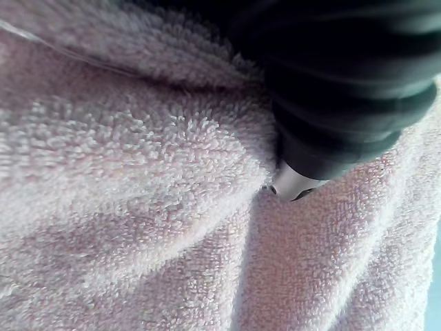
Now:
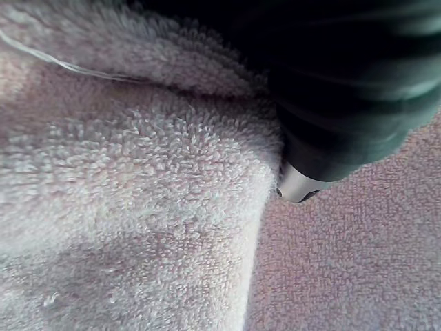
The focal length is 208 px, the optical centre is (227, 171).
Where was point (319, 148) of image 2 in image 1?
on the gripper
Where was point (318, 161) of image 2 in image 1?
on the gripper
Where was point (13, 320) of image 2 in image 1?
out of view
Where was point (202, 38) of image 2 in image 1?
moved
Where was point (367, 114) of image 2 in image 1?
on the gripper
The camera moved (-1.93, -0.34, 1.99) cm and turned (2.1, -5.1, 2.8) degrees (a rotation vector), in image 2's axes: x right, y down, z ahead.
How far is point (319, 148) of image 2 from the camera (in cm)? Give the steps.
In image 1: it moves with the camera, so can't triangulate
Depth ≈ 6.5 cm
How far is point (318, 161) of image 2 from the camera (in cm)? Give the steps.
In image 1: it moves with the camera, so can't triangulate
Depth ≈ 6.6 cm
